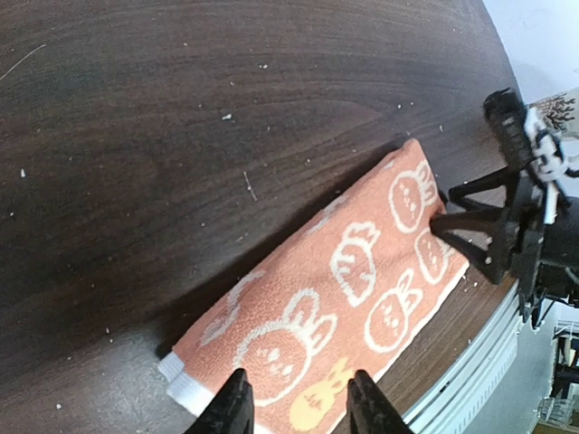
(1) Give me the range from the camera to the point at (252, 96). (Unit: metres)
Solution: 0.179 metres
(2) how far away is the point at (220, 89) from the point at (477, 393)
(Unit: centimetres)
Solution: 44.4 centimetres
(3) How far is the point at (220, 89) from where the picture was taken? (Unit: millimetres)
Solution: 168 millimetres
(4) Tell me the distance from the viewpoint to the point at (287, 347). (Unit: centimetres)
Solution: 16.1 centimetres
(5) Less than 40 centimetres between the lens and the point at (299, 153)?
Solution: yes
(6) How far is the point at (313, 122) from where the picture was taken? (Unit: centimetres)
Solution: 20.1 centimetres
